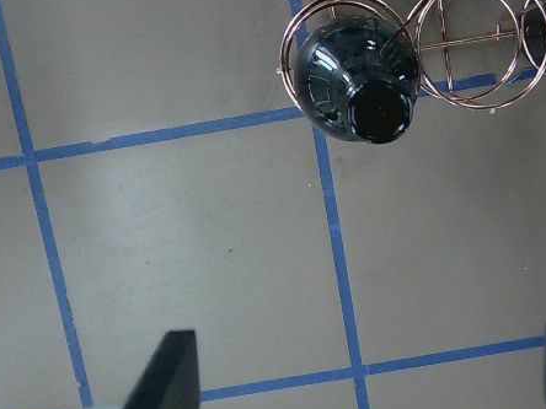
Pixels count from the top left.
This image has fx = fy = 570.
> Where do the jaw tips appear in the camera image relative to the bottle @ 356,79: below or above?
The jaw tips appear below the bottle @ 356,79 in the camera image.
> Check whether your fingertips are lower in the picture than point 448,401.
Nope.
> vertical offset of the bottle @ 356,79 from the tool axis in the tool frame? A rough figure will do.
The gripper should go 7 centimetres up.
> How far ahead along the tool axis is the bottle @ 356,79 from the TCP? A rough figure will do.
9 centimetres more.
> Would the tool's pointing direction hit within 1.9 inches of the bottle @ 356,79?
Nope
